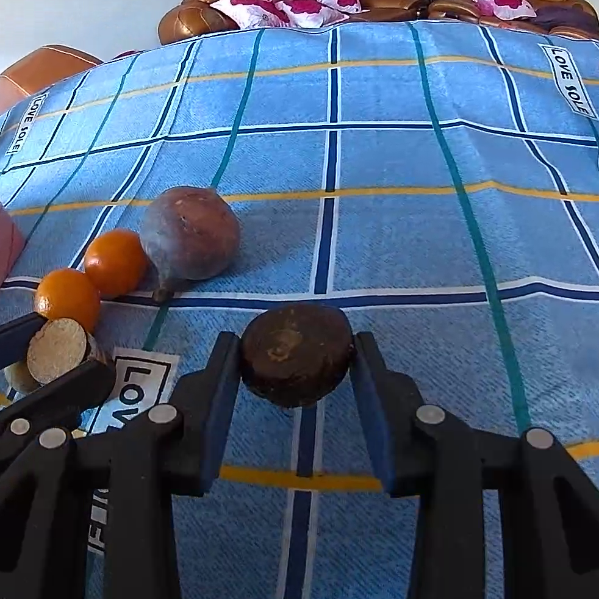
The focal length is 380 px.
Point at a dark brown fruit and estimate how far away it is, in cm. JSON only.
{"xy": [297, 354], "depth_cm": 10.3}
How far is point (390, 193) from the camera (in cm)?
21.2
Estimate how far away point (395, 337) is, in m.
0.145
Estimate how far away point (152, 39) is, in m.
2.171
